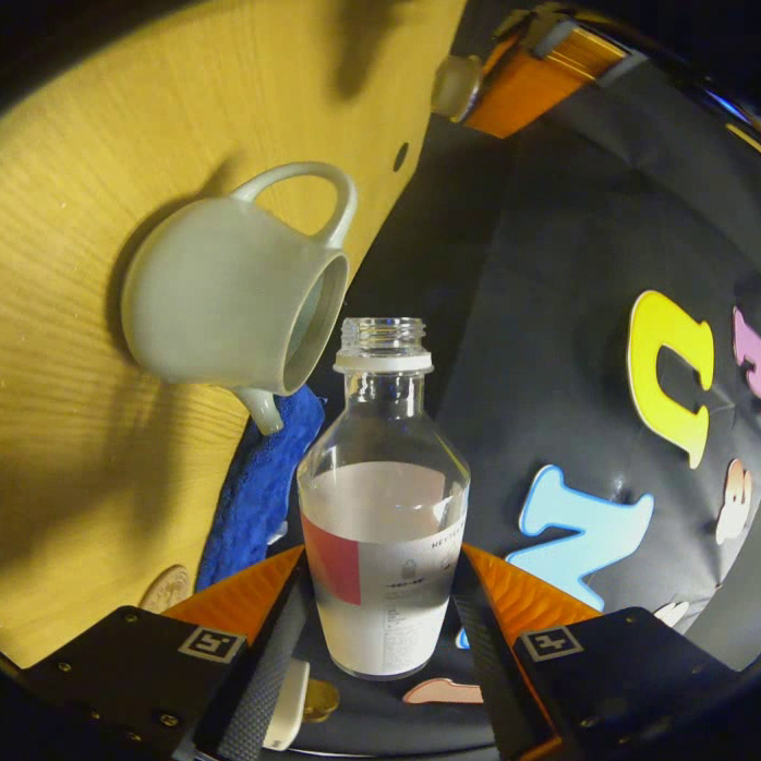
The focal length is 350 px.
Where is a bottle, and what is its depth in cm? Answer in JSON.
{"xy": [383, 514], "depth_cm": 9.0}
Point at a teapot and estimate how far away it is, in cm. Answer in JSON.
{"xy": [219, 300], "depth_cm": 6.1}
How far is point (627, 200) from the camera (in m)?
0.40
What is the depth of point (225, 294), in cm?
6.2
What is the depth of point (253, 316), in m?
0.06
